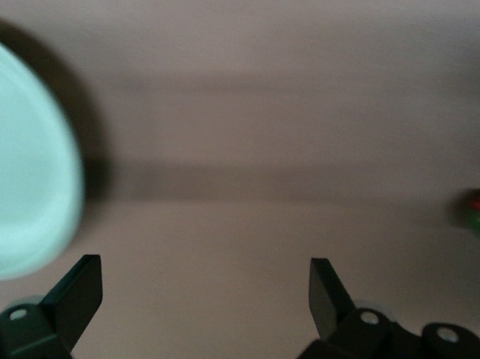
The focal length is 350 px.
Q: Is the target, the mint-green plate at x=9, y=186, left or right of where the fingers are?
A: Left
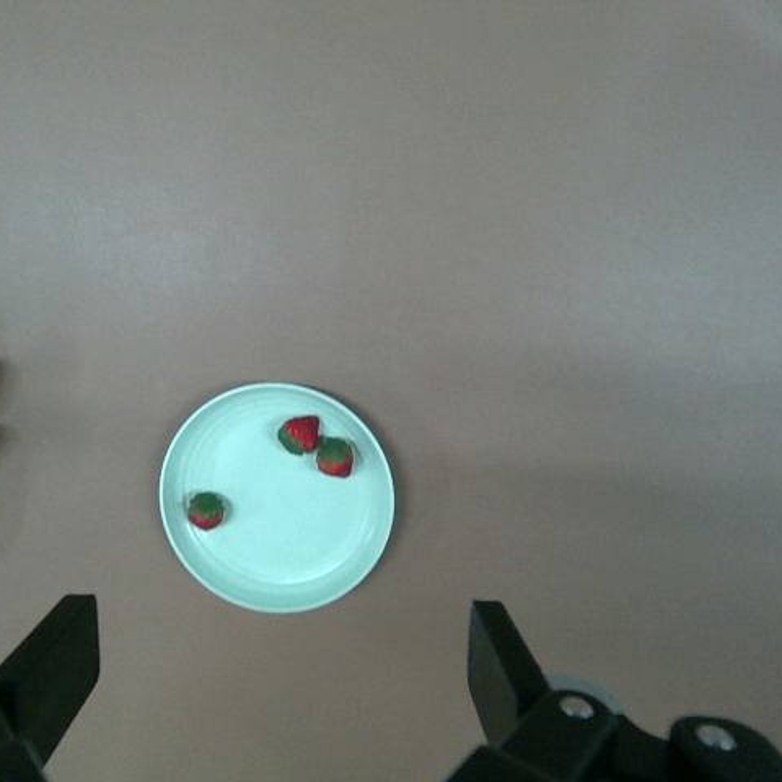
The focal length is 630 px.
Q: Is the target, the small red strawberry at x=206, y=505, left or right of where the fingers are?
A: Left
